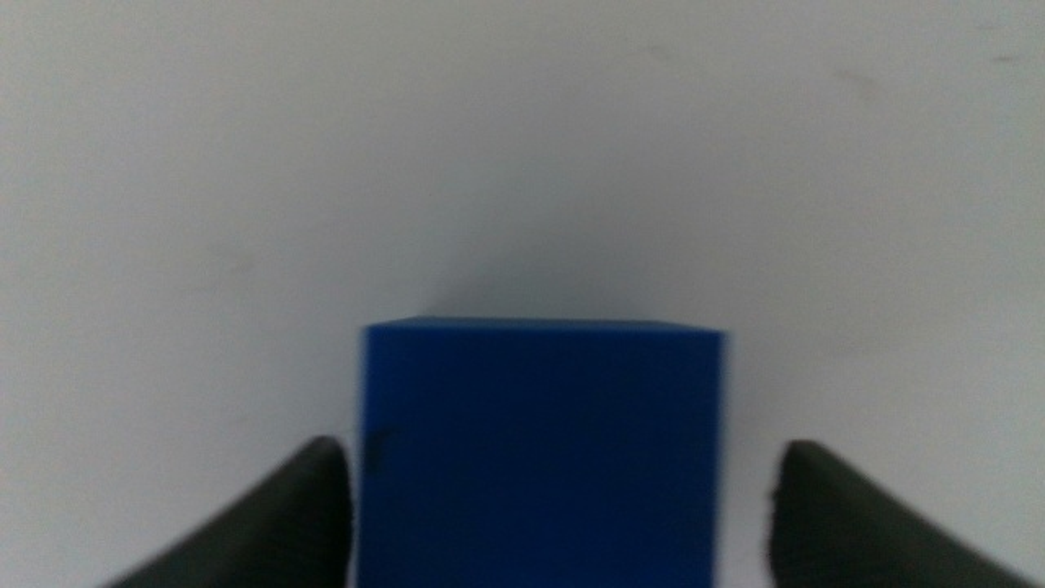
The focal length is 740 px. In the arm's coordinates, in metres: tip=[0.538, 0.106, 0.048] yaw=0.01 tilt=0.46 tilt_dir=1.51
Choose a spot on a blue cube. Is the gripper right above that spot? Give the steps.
Blue cube: at (542, 418)
Where the gripper would land: (557, 497)
Gap right in the picture ~ -0.004 m
Gap up in the picture ~ 0.013 m
Picture right, in the arm's axes = (cos(yaw), sin(yaw)) = (cos(0.01), sin(0.01)) = (1.000, 0.010)
Picture up, in the arm's axes = (-sin(yaw), cos(yaw)) = (-0.010, 1.000)
Move = gap right * picture right + gap up * picture up = -0.004 * (1.000, 0.010) + 0.013 * (-0.010, 1.000) = (-0.004, 0.013) m
New position = tip + move = (0.538, 0.106) + (-0.004, 0.013) = (0.534, 0.119) m
Length of the move = sqrt((-0.004)**2 + 0.013**2) = 0.014 m
Lined up (within 0.02 m)? 0.014 < 0.02, so yes
